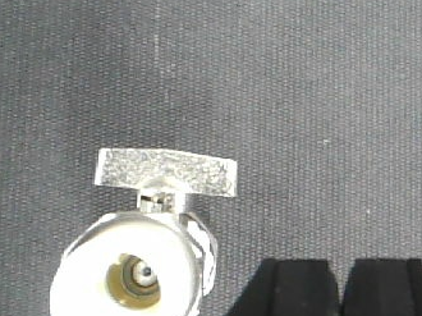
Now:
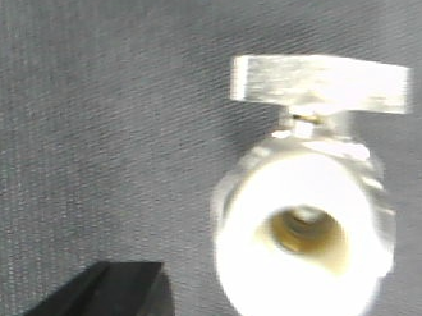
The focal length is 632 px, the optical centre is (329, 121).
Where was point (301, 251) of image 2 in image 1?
[128, 304]
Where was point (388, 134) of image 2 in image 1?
[238, 224]
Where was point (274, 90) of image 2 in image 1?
[126, 176]
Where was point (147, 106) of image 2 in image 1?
[27, 197]
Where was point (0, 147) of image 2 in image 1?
out of view
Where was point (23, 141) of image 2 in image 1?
out of view
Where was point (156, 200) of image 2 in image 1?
[27, 281]
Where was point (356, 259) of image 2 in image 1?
[170, 305]
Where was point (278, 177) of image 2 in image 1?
[110, 236]
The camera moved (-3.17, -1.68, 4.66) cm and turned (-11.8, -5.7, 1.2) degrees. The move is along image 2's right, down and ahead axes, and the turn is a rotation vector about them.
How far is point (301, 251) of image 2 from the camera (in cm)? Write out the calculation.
Same point in image 1: (128, 304)
Lens distortion: small
With the camera's turn undone = (128, 304) rotated by (11.8, 5.7, -1.2) degrees = (204, 169)
Disparity in x = 204 - 301 = -97 px
Pixels from centre = 204 - 329 = -125 px
Depth = (focal length * move right - pixels from centre * move ahead) / disparity = (632 * (-3.17) - (-125) * 4.66) / (-97) = (-2003.44 - (-582.5)) / (-97) = -1420.94 / (-97) = 14.6 cm
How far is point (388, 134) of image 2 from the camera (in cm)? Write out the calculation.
Same point in image 1: (238, 224)
Lens distortion: small
With the camera's turn undone = (238, 224) rotated by (11.8, 5.7, -1.2) degrees = (303, 94)
Disparity in x = 303 - 388 = -85 px
Pixels from centre = 303 - 329 = -26 px
Depth = (focal length * move right - pixels from centre * move ahead) / disparity = (632 * (-3.17) - (-26) * 4.66) / (-85) = (-2003.44 - (-121.16)) / (-85) = -1882.28 / (-85) = 22.1 cm
